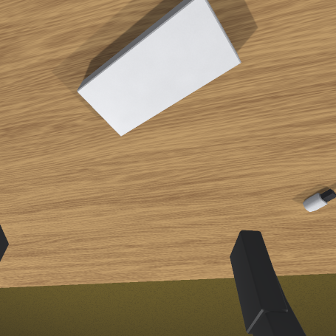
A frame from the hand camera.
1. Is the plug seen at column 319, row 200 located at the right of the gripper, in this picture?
Yes
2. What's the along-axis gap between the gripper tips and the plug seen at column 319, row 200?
5.4 in along the approach axis.
